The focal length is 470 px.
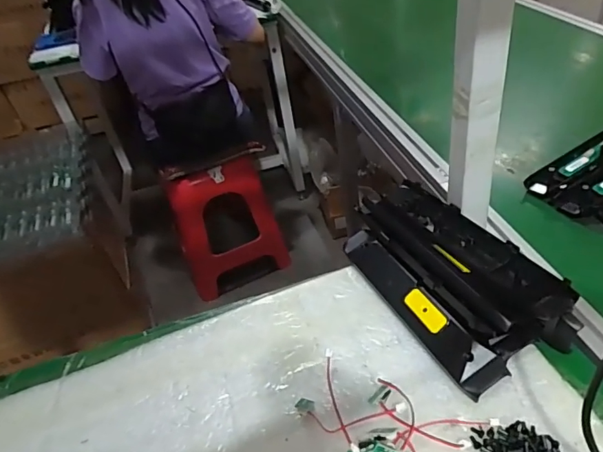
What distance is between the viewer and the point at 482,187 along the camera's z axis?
1.839 ft

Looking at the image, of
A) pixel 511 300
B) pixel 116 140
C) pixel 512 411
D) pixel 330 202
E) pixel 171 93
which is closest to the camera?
pixel 512 411

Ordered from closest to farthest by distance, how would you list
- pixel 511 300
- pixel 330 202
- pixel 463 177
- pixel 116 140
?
pixel 511 300
pixel 463 177
pixel 330 202
pixel 116 140

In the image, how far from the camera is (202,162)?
1576mm

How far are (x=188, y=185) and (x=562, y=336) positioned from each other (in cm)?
128.2

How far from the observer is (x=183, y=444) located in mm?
469

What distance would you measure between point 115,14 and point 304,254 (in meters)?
1.083

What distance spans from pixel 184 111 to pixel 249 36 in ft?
1.021

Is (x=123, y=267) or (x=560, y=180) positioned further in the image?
(x=123, y=267)

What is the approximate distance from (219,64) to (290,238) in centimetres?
76.1

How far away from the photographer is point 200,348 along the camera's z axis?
1.848ft

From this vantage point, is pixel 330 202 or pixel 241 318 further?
pixel 330 202

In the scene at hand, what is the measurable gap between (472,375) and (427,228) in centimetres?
19.4

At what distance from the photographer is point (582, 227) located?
0.636 meters

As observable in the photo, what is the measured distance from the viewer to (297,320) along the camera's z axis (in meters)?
0.583

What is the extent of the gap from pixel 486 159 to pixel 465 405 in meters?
0.278

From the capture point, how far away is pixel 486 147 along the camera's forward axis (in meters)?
0.536

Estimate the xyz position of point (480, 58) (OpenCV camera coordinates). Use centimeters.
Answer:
(18.1, -16.8, 47.6)

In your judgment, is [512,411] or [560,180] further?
[560,180]

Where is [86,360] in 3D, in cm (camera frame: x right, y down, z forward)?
(-25.9, 16.4, 58.5)

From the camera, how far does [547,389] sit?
0.451 metres

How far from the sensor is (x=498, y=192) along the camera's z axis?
0.719 m

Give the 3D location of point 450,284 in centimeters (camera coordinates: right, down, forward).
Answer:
(16.8, 6.6, 51.9)
